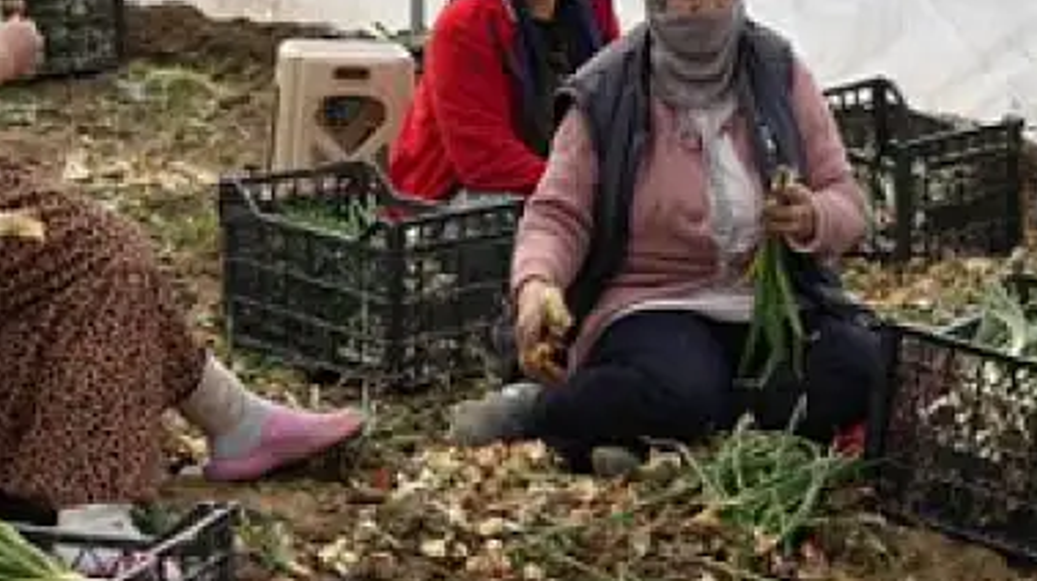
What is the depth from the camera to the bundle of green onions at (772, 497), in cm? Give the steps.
Edges: (684, 456), (859, 456)
Actual size across the line of sight ≈ 34.0 cm
Apparent size = 859 - 684 = 175 px
Focal length ≈ 3220 px
Depth = focal length * actual size / apparent size = 3220 * 34.0 / 175 = 625.6 cm
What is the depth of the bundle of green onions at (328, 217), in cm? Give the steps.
Edges: (277, 208), (377, 226)
Actual size across the line of sight ≈ 23.5 cm
Apparent size = sqrt((377 - 277)^2 + (226 - 208)^2) = 102 px
Depth = focal length * actual size / apparent size = 3220 * 23.5 / 102 = 741.9 cm
